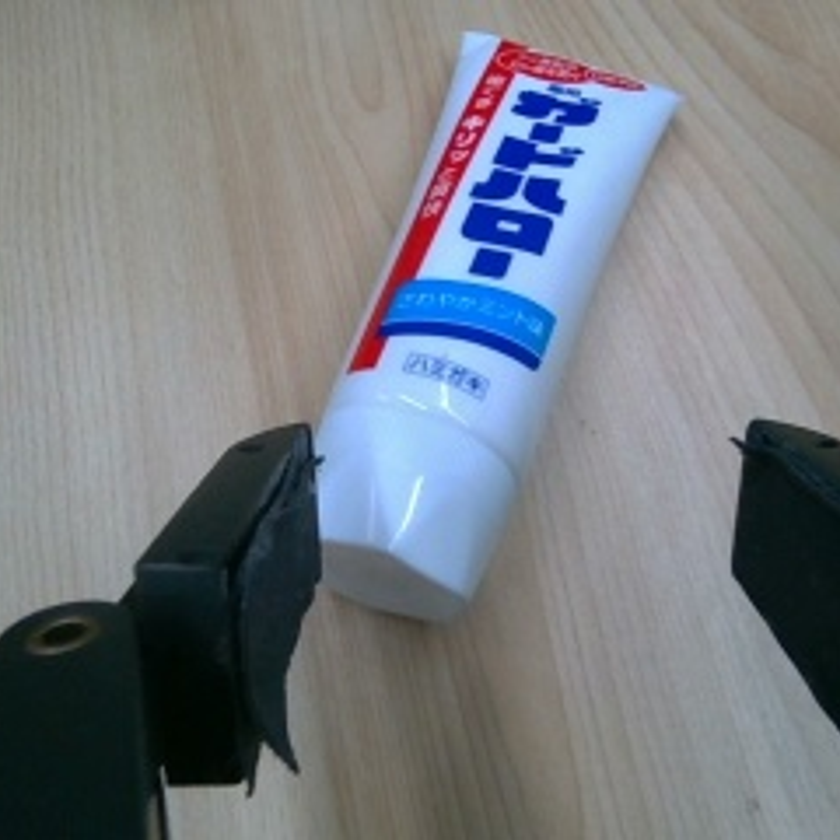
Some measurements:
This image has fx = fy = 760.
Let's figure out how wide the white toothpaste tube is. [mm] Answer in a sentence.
It measures about 39 mm.
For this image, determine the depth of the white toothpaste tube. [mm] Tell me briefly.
Approximately 179 mm.
